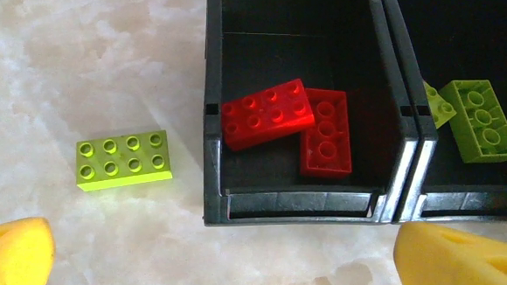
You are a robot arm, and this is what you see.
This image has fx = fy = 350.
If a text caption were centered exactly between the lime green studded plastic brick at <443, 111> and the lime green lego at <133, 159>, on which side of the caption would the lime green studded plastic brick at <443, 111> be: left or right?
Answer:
Right.
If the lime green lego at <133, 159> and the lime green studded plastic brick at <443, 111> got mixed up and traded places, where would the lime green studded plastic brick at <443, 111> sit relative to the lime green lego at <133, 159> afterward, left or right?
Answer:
Left.
